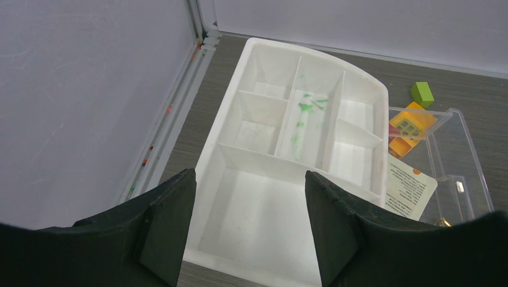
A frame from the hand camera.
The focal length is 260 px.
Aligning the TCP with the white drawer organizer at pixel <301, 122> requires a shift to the right.
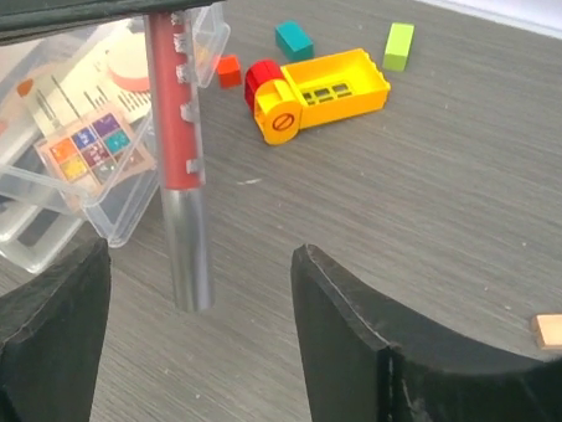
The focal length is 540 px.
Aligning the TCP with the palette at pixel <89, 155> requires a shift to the left.
